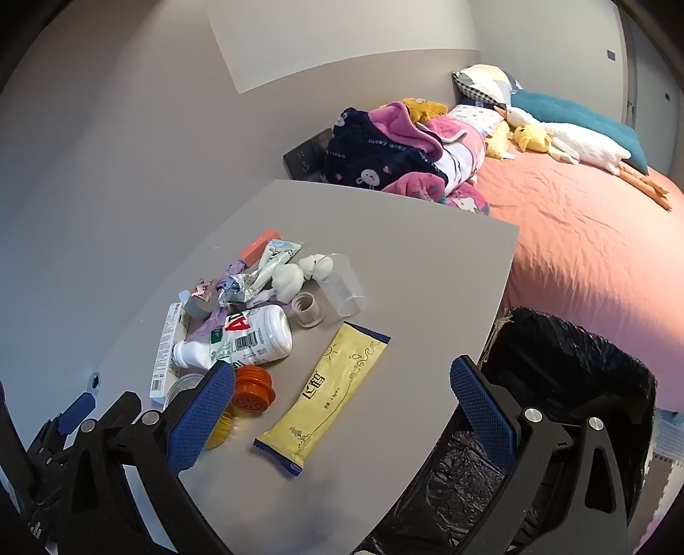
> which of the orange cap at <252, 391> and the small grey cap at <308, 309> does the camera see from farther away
The small grey cap
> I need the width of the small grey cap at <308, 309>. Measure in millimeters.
Roughly 37 millimeters
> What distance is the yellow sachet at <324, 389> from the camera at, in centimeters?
Roughly 20.6 centimeters
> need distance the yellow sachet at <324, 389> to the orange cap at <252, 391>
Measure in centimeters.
Roughly 6.1 centimeters
